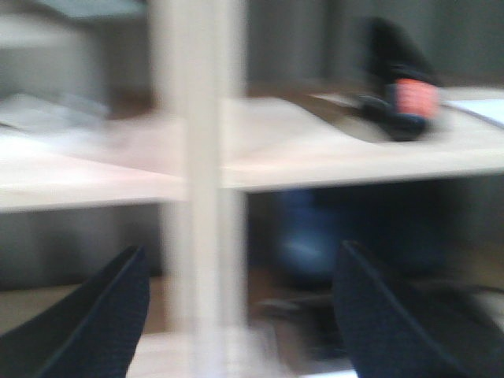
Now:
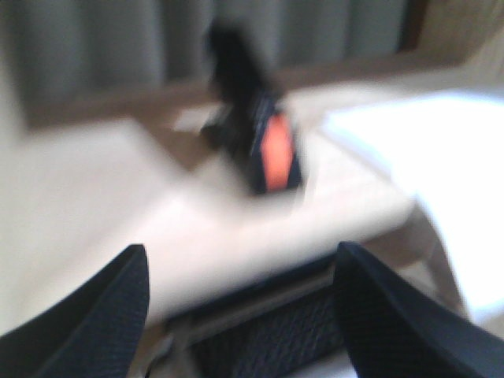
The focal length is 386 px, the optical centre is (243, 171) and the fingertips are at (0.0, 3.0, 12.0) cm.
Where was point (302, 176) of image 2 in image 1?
[439, 127]
